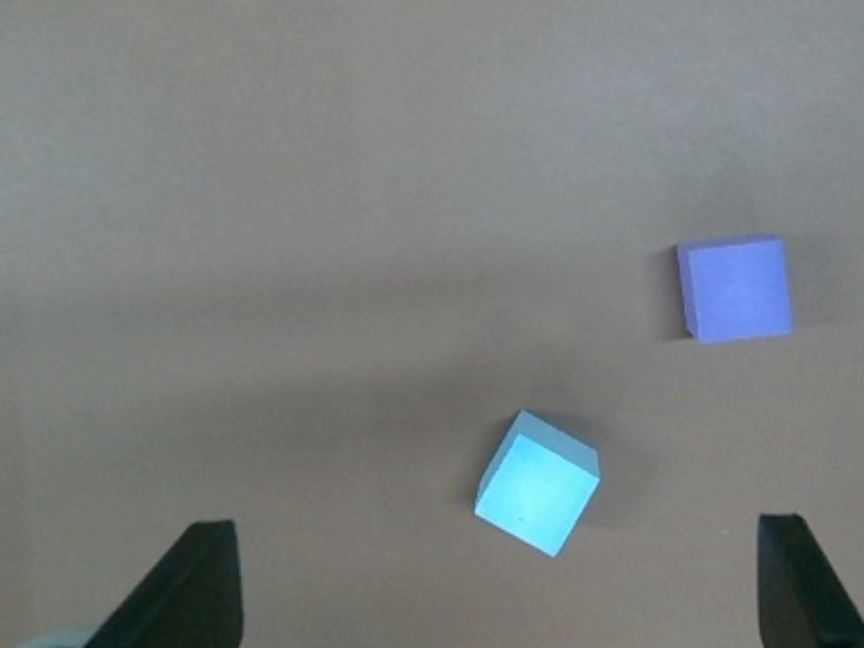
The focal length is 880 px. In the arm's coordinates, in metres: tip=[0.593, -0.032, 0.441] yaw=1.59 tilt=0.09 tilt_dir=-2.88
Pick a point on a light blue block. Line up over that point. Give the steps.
Light blue block: pixel (540, 483)
Going straight down, the gripper lands at: (550, 277)
Error right in the picture: about -0.007 m
Error up in the picture: about -0.125 m
Picture right, in the arm's axes = (cos(yaw), sin(yaw)) = (cos(1.59), sin(1.59)) = (-0.019, 1.000)
Picture up, in the arm's axes = (-sin(yaw), cos(yaw)) = (-1.000, -0.019)
Move = error right * picture right + error up * picture up = -0.007 * (-0.019, 1.000) + (-0.125) * (-1.000, -0.019) = (0.125, -0.005) m
Target = tip + move = (0.593, -0.032) + (0.125, -0.005) = (0.718, -0.037) m
Distance to move = sqrt(0.125^2 + (-0.005)^2) = 0.125 m
Lined up before moving (within 0.02 m)? 0.125 >= 0.02, so no
